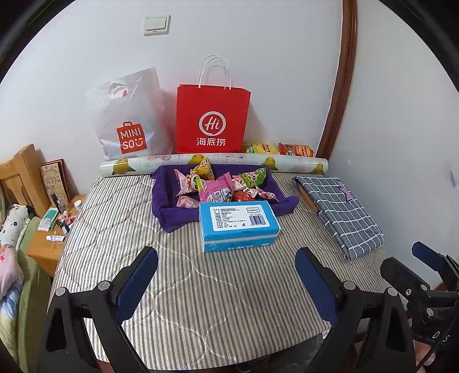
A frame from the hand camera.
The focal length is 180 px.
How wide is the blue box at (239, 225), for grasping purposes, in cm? Approximately 9.9cm.
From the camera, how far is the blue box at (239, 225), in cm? Approximately 33.5cm.
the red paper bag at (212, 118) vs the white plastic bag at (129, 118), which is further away The red paper bag.
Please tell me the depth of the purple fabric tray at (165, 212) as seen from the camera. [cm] Approximately 36.7cm.
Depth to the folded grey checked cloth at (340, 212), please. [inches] Approximately 17.8in.
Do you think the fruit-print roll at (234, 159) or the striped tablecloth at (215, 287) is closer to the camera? The striped tablecloth.
